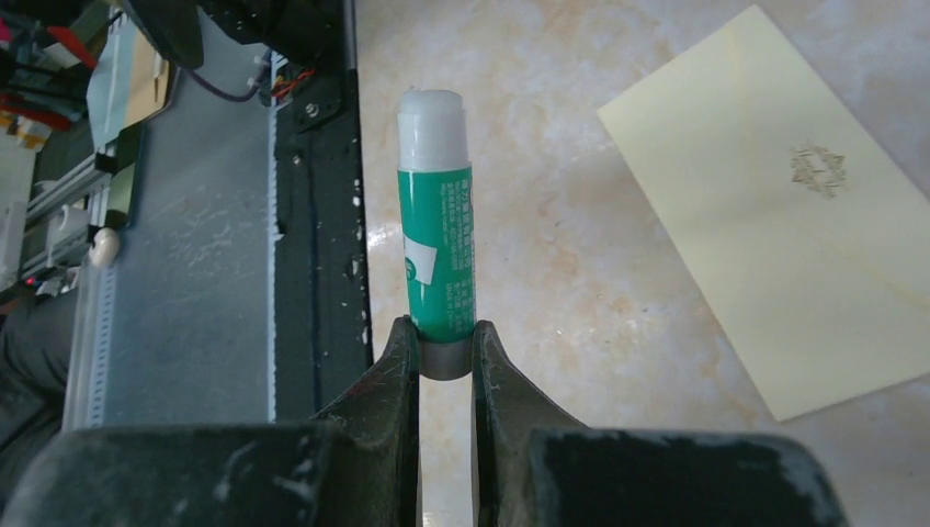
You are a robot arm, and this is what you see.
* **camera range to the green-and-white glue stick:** 11.6 cm.
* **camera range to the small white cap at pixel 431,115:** 11.4 cm.
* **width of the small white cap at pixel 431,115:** 1.7 cm.
